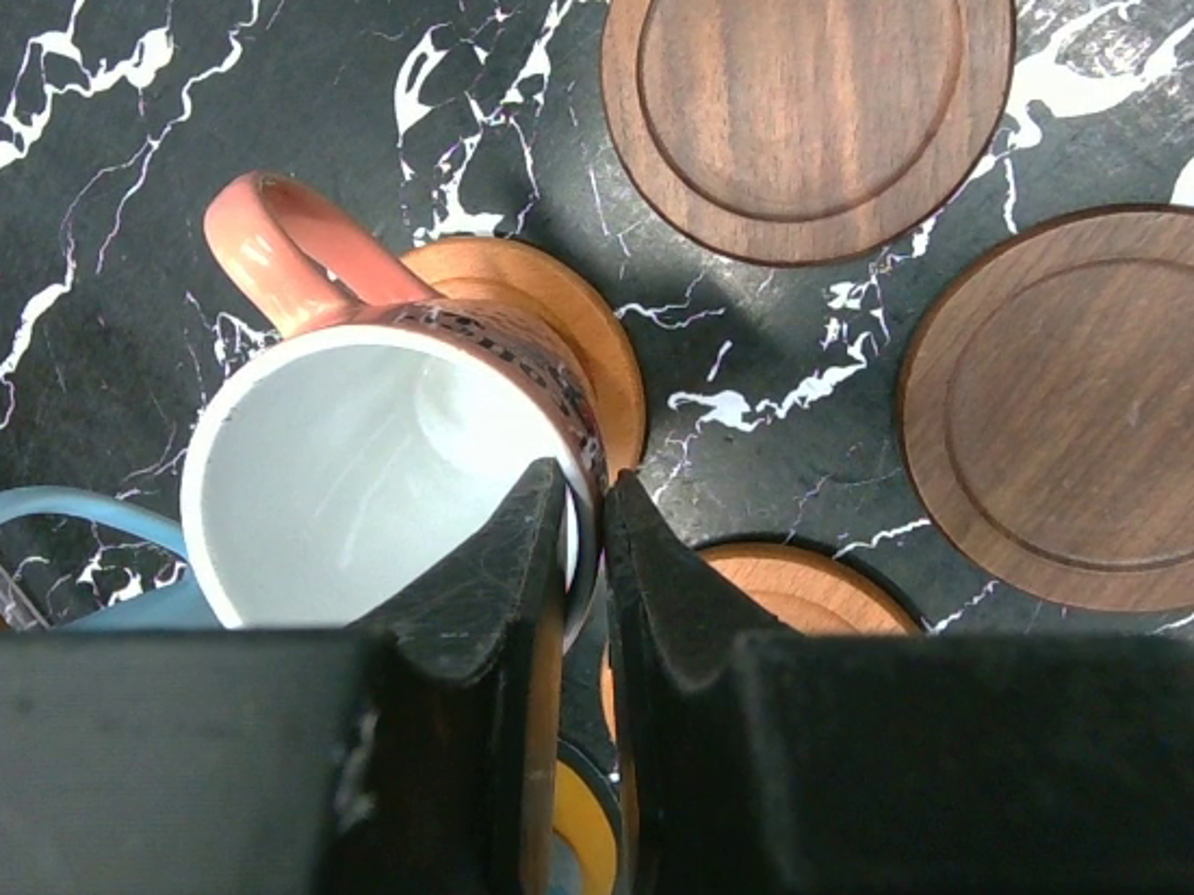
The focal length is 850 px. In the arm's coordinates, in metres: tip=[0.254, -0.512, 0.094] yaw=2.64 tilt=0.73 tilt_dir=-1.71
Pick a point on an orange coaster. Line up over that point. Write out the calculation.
Orange coaster: pixel (514, 274)
Where the gripper would land: (678, 405)
Offset right in the picture ≈ -0.041 m
Offset up in the picture ≈ 0.032 m
Picture right, in the arm's axes = (cos(yaw), sin(yaw)) = (cos(2.64), sin(2.64)) = (-0.877, 0.481)
Picture up, in the arm's axes = (-sin(yaw), cos(yaw)) = (-0.481, -0.877)
Move = offset right × picture right + offset up × picture up = -0.041 × (-0.877, 0.481) + 0.032 × (-0.481, -0.877) = (0.021, -0.048) m
Goal = tip + move = (0.254, -0.512) + (0.021, -0.048) = (0.275, -0.560) m
Distance to move = √(0.021² + (-0.048)²) = 0.052 m
Lined up before the move (within 0.02 m)? 0.052 ≥ 0.02, so no
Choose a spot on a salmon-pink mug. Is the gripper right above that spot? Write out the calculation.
Salmon-pink mug: pixel (369, 440)
Where the gripper would land: (678, 405)
Offset right in the picture ≈ -0.051 m
Offset up in the picture ≈ 0.002 m
Picture right, in the arm's axes = (cos(yaw), sin(yaw)) = (cos(2.64), sin(2.64)) = (-0.877, 0.481)
Picture up, in the arm's axes = (-sin(yaw), cos(yaw)) = (-0.481, -0.877)
Move = offset right × picture right + offset up × picture up = -0.051 × (-0.877, 0.481) + 0.002 × (-0.481, -0.877) = (0.044, -0.026) m
Goal = tip + move = (0.254, -0.512) + (0.044, -0.026) = (0.298, -0.538) m
Distance to move = √(0.044² + (-0.026)²) = 0.051 m
Lined up (within 0.02 m)? 0.051 ≥ 0.02, so no
